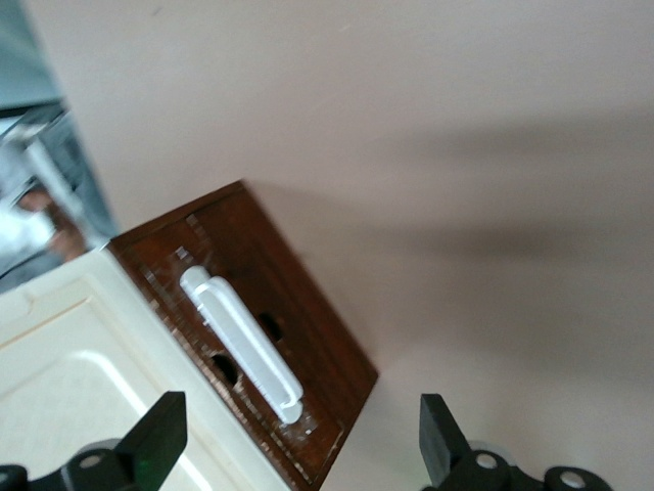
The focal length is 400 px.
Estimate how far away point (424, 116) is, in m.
0.39
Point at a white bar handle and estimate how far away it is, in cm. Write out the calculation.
Position in the image: (243, 349)
Edge pixels: (192, 267), (299, 416)
Size in the image = sqrt((299 - 192)^2 + (416 - 267)^2) = 183 px
Real size ≈ 21.0 cm
Distance from the camera = focal length * real size / size in the image = 400 * 21.0 / 183 = 45.9 cm
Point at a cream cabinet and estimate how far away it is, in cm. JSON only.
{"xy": [72, 380], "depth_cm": 33.1}
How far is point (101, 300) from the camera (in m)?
0.37
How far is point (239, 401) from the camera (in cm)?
42.3
